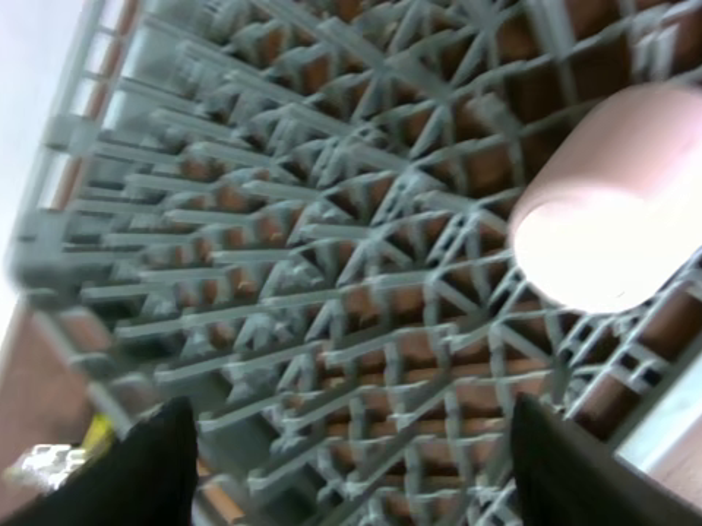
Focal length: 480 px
Of the two, point (10, 333) and point (404, 75), which one is farther back? Reply in plain English. Point (10, 333) sits farther back.
Of the two, point (161, 199) and point (547, 219), which one is farther back? Reply in plain English. Point (161, 199) sits farther back.
Of the two, point (373, 59) and point (617, 66), which one is farther back? Reply in plain English. Point (373, 59) sits farther back.
How far from point (404, 75) is point (617, 66)? Reply in plain English. Close to 13.1 cm.
